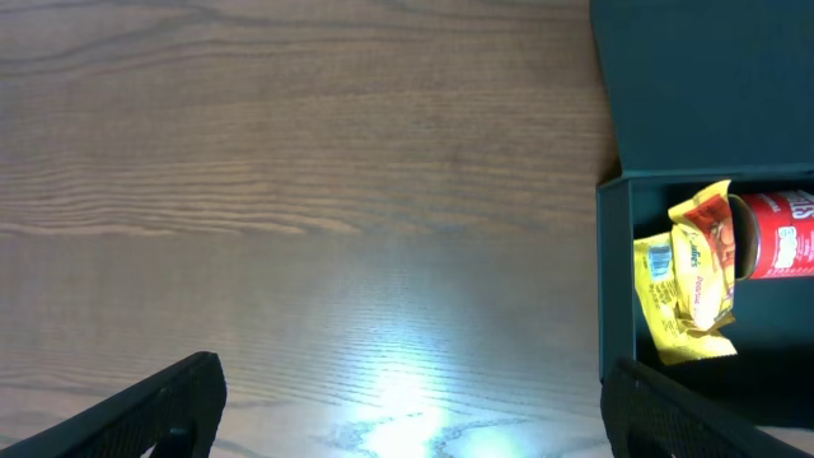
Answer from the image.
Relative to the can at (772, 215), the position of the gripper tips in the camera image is lower.
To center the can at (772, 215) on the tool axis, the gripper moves 25.9 centimeters right and 4.7 centimeters down.
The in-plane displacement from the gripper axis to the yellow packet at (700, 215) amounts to 22.0 centimeters right and 5.4 centimeters down.
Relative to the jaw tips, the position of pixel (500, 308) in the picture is higher.
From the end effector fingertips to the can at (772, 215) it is 32.8 centimeters.
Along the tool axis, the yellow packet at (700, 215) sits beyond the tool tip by 21.2 centimeters.
